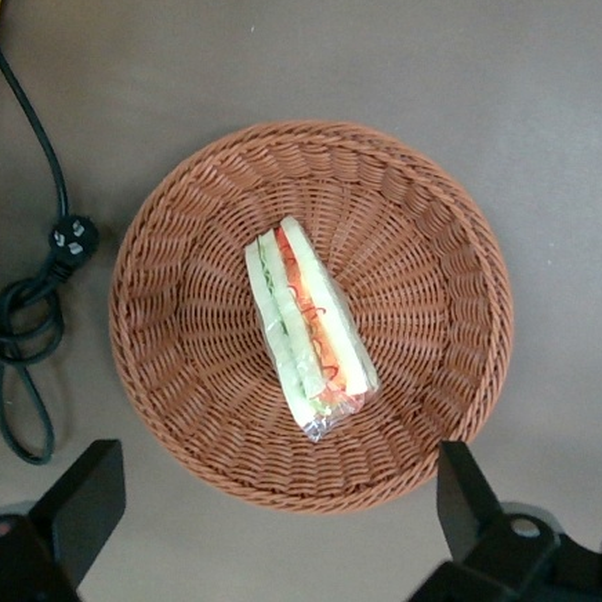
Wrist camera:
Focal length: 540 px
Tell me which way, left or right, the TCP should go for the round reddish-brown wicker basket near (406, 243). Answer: Right.
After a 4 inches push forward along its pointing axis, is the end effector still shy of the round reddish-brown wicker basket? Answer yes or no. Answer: Yes.
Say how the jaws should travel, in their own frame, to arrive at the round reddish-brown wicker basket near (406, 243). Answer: Right 3.0 inches, up 1.4 inches, forward 10.0 inches.
